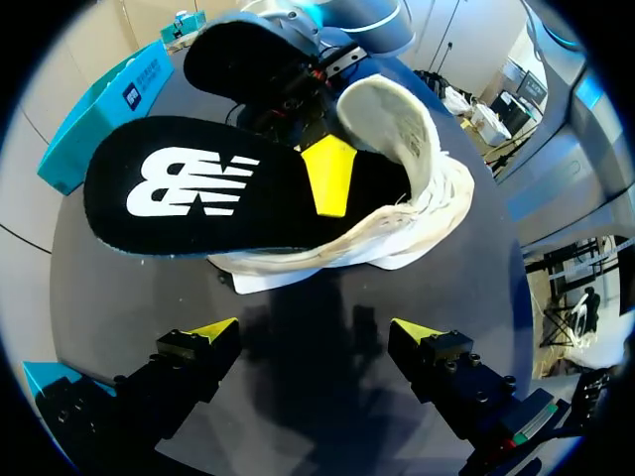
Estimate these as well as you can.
Operator: Please report the distance between the lens and point [207, 182].
Robot: Roughly 66 mm.
Operator: In terms of depth, which comes first from the camera: point [430, 296] or point [305, 420]?
Robot: It's point [305, 420].
Operator: What is the distance between the camera and point [477, 285]?
Robot: Roughly 207 mm from the viewpoint.
Operator: Where along the depth axis is point [436, 258], counting from the camera?
Robot: I'd estimate 215 mm.
Operator: Is the gap between the camera and point [383, 323] smaller than 300 mm? Return a boolean.
Robot: true
Operator: Report the point-to-point distance between point [383, 323] and point [305, 420].
Robot: It's about 133 mm.
Operator: Say how far point [207, 182] is from point [214, 398].
Robot: It comes to 219 mm.
